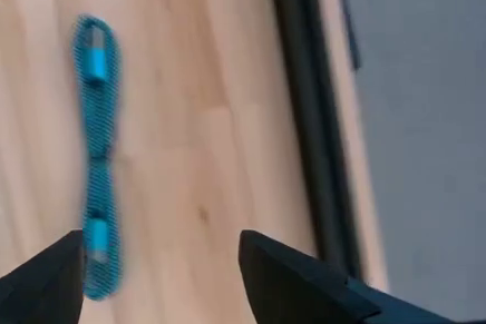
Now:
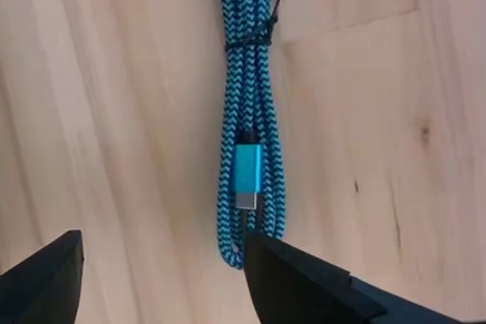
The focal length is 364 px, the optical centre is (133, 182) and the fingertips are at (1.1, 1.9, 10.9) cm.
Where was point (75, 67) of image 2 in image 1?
out of view
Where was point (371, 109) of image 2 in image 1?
[174, 199]
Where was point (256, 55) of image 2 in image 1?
[106, 164]
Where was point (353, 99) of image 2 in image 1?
[164, 193]
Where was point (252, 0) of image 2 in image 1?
[103, 133]
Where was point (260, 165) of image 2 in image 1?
[107, 234]
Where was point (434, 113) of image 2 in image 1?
[210, 203]
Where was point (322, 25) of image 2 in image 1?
[146, 147]
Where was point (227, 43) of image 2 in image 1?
[90, 156]
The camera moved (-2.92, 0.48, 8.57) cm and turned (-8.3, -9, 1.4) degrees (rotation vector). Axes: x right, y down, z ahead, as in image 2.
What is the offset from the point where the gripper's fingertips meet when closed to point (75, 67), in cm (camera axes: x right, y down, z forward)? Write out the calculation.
Match in image 1: out of view, so can't triangulate
Estimated depth ≈ 15.5 cm
Right of the camera = (x - centre x) × depth / focal length = (75 - 133) × 15.5 / 364 = -2.5 cm
Down from the camera = (y - centre y) × depth / focal length = (67 - 182) × 15.5 / 364 = -4.9 cm
Offset = (right, down, depth) - fingertips = (-2.5, -4.9, 15.5) - (1.1, 1.9, 10.9) = (-3.6, -6.8, 4.6) cm
Between the fingers? no
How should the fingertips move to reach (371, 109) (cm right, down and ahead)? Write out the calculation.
Match in image 1: (174, 199)
Lens distortion: small
Corrected for the turn = (174, 199) rotated by (8.3, 9, -1.4) degrees = (234, 144)
Disparity in x = 234 - 371 = -137 px
Pixels from centre = 234 - 133 = 101 px
Depth = (focal length × move right - pixels from centre × move ahead) / disparity = (364 × (-2.92) - 101 × 8.57) / (-137) = (-1062.88 - 865.57) / (-137) = -1928.45 / (-137) = 14.1 cm
Right of the camera = (x - centre x) × depth / focal length = (371 - 133) × 14.1 / 364 = 9.2 cm
Down from the camera = (y - centre y) × depth / focal length = (109 - 182) × 14.1 / 364 = -2.8 cm
Offset = (right, down, depth) - fingertips = (9.2, -2.8, 14.1) - (1.1, 1.9, 10.9) = (8.1, -4.7, 3.2) cm
Between the fingers? no
